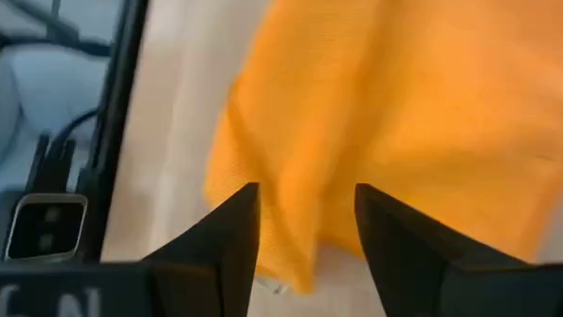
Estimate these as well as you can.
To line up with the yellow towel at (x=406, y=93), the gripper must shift right.
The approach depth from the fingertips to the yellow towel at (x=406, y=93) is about 6 centimeters.
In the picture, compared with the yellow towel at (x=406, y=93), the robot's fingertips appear lower.
